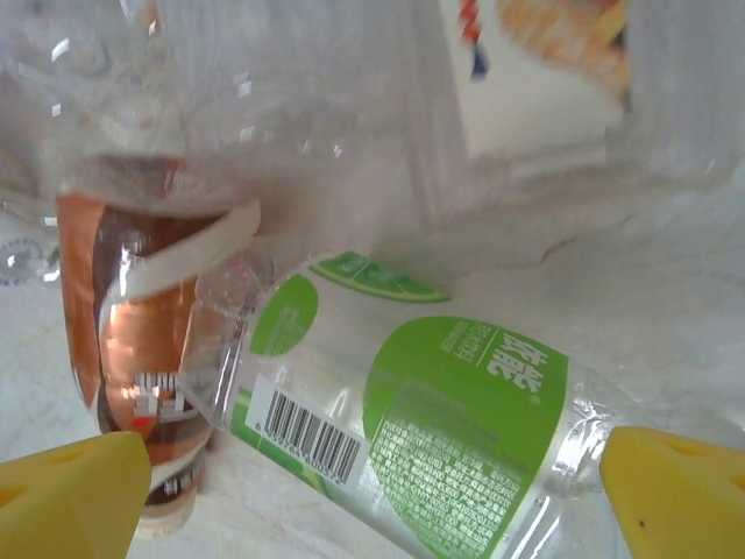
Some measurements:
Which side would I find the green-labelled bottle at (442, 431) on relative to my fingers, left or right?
My answer: right.
